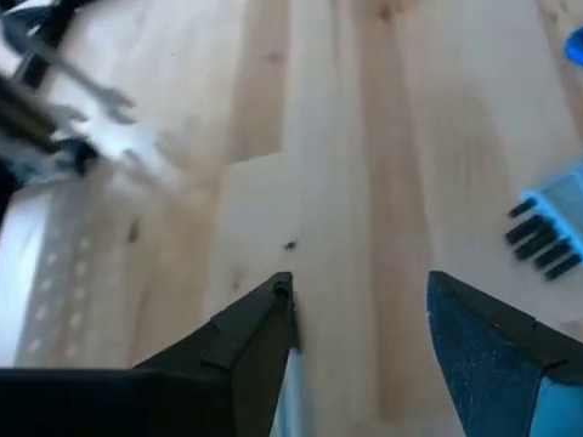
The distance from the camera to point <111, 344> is 25 cm.
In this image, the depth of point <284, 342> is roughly 9 cm.
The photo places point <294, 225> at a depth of 23 cm.
